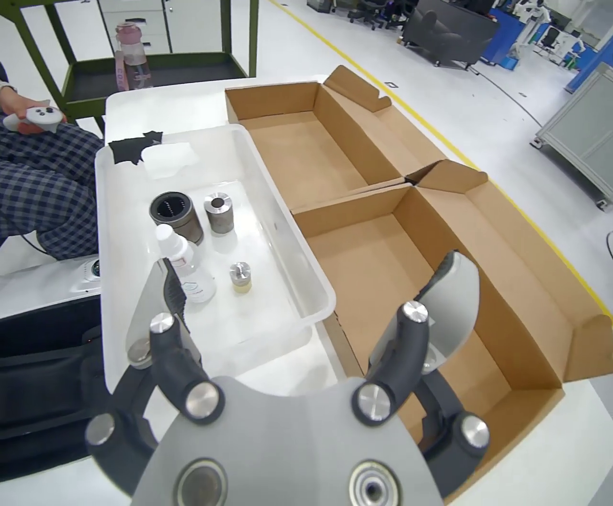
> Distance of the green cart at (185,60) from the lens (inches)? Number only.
38.0
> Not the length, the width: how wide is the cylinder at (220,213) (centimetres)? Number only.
3.6
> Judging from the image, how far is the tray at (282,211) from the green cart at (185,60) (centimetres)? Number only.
114.4
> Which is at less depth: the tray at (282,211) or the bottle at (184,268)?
bottle
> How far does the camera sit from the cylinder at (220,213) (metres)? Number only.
0.312
